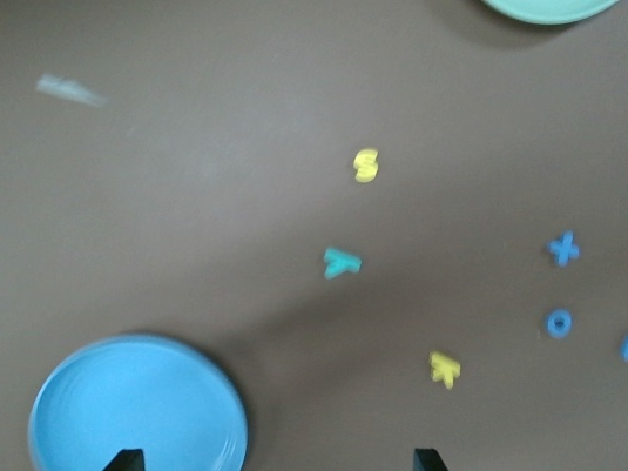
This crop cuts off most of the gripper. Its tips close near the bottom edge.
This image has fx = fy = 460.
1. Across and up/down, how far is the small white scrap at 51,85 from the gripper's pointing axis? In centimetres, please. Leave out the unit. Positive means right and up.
(-20.8, 21.3)
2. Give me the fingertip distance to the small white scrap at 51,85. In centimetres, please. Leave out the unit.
37.9
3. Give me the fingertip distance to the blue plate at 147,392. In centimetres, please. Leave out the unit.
30.8
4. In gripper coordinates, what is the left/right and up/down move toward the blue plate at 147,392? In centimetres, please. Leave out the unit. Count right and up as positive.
(-14.5, -6.2)
